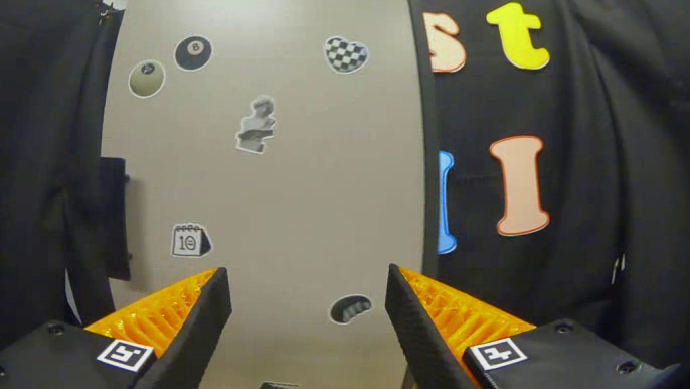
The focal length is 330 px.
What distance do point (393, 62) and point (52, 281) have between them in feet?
3.816

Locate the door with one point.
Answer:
(276, 171)

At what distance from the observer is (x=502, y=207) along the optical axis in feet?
2.665

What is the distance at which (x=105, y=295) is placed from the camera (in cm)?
74.0

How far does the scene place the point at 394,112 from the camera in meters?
0.322

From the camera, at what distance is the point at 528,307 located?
80.5 cm

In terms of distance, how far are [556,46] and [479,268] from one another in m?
0.822

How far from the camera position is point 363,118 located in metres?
0.317

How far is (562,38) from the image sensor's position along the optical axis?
0.784m

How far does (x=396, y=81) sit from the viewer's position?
1.053ft

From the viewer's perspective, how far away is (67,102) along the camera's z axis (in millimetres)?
789

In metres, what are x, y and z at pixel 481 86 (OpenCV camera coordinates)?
(0.405, -0.333, 0.822)

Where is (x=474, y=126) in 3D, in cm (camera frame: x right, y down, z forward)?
(36.1, -19.7, 81.9)

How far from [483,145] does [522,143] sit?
0.415 ft

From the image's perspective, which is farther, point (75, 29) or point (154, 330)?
point (75, 29)

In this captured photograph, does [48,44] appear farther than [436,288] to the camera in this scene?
Yes

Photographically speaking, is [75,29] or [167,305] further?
[75,29]

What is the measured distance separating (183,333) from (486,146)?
0.871m
